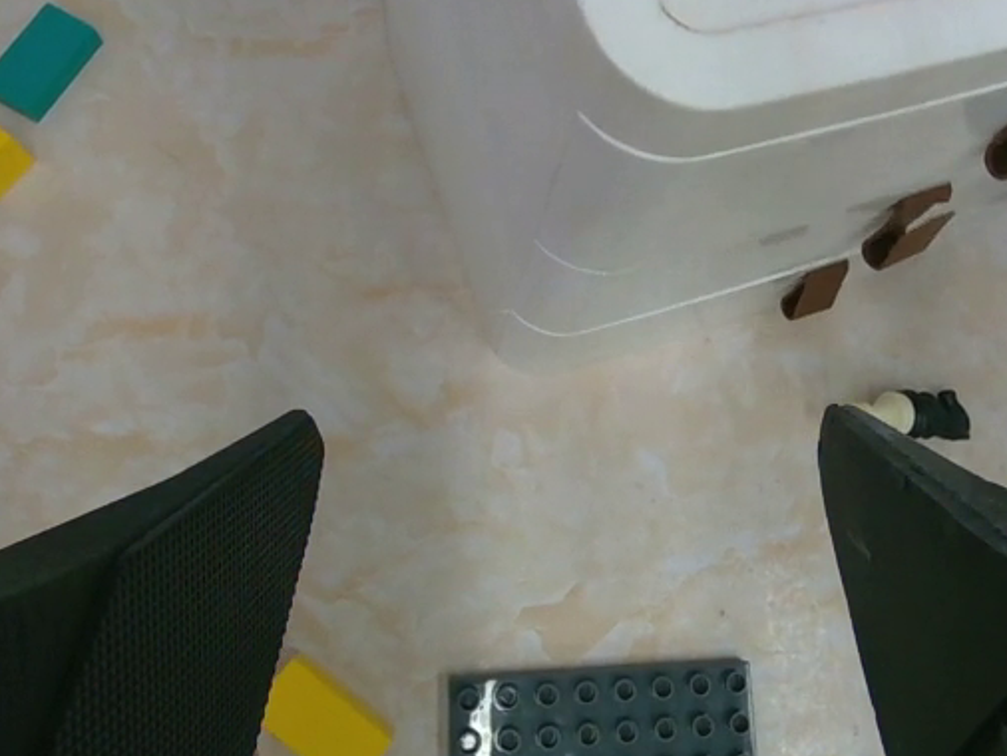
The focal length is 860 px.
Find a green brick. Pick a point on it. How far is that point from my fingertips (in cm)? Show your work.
Where the fingertips would meet: at (569, 428), depth ≈ 14.9 cm
Green brick: at (36, 68), depth ≈ 38.4 cm
Forward = object depth - fingertip depth = 38.4 - 14.9 = 23.5 cm
Right of the fingertips ≈ -24.0 cm
Down from the fingertips ≈ -13.1 cm
Straight-line distance = sqrt(forward^2 + right^2 + down^2) = sqrt(23.5^2 + (-24.0)^2 + (-13.1)^2) = 36.1 cm
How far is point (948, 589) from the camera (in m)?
0.099
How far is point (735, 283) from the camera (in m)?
0.329
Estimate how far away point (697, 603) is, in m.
0.378
